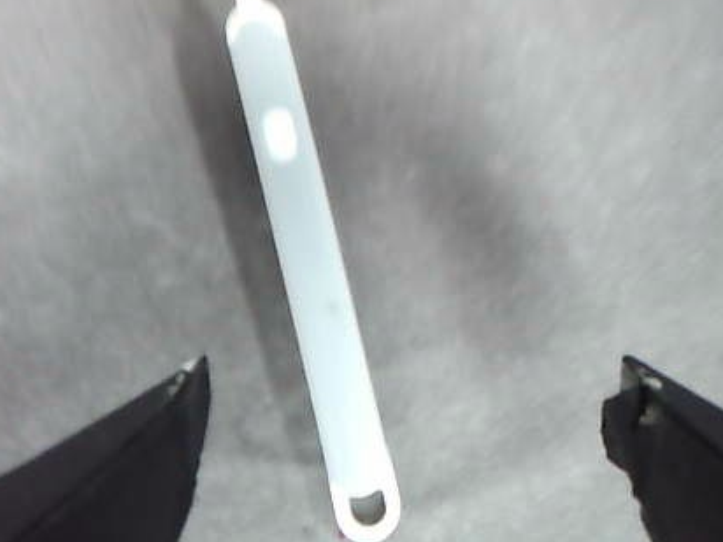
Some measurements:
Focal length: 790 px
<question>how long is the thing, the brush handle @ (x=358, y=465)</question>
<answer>0.171 m</answer>
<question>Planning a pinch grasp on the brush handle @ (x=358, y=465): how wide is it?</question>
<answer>0.019 m</answer>
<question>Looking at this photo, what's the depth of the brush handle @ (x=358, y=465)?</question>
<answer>0.232 m</answer>
